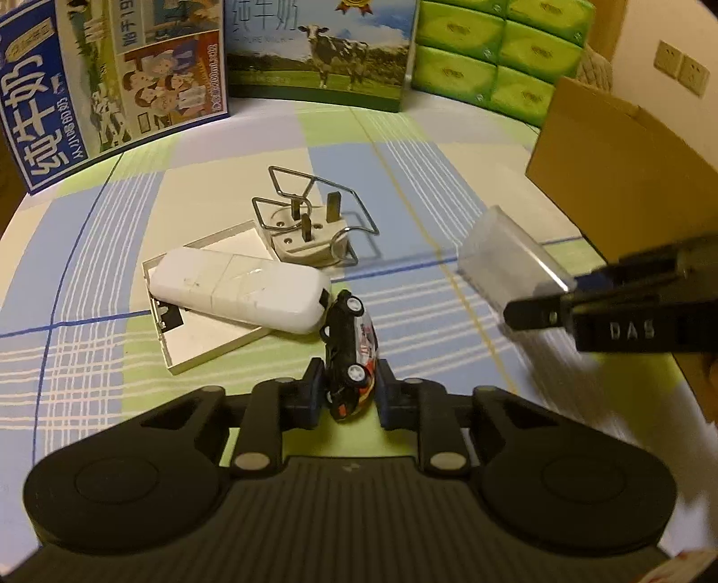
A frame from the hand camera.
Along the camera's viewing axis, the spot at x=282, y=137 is 328 millimeters out.
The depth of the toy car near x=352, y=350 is 147 millimeters.
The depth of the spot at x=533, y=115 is 431 millimeters.
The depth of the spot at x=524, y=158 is 362 millimeters.
